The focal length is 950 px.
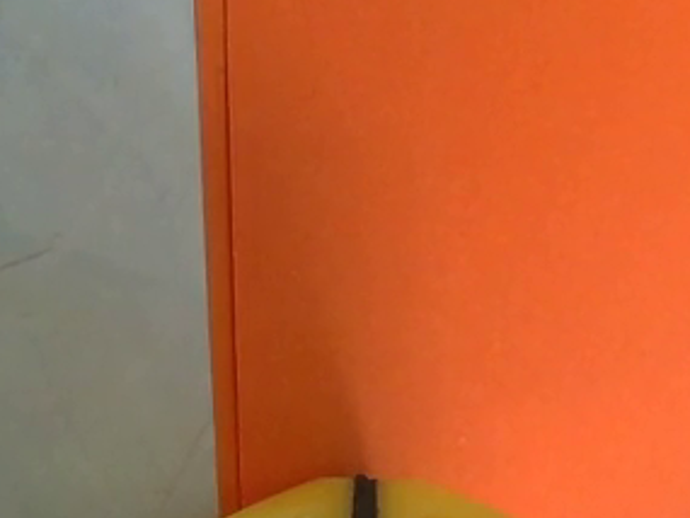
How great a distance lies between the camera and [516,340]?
0.339 ft

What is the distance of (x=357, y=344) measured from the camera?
91 mm

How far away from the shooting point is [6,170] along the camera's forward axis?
6.8 centimetres

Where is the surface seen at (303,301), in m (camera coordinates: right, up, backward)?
(-0.004, -0.004, -0.086)

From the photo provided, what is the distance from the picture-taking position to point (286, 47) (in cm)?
7.8

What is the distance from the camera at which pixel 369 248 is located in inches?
3.49

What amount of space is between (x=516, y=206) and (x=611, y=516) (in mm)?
47

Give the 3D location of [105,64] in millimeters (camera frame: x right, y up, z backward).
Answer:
(-18, 15, -70)

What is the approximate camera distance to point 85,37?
69 mm

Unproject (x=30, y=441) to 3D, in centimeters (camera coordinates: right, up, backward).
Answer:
(-2.4, -1.4, -7.5)

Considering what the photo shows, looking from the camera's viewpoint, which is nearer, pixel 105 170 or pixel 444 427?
pixel 105 170

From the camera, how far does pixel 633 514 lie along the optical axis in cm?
12.5

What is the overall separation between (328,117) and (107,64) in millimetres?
20

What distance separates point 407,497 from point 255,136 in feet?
0.114

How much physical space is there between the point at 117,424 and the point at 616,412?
0.064m

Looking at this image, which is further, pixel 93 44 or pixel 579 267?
pixel 579 267

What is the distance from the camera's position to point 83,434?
0.078m

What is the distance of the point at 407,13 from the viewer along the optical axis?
0.275ft

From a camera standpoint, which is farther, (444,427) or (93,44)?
(444,427)
